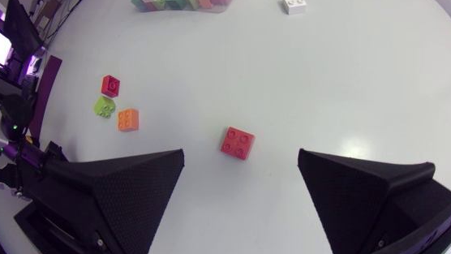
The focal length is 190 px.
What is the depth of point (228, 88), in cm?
25.4
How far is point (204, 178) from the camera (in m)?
0.23
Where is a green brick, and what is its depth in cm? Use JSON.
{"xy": [105, 105], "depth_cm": 25.4}
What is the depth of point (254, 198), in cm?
21.0
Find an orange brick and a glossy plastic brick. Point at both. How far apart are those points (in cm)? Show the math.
Orange brick: pixel (129, 115), depth ≈ 24.8 cm
Glossy plastic brick: pixel (238, 140), depth ≈ 21.4 cm
Offset across the image ≈ 17.4 cm
Depth offset = 24.8 − 21.4 = 3.4 cm
Distance = √(offset across the image² + depth offset²) = √(17.4² + 3.4²) = 17.7 cm
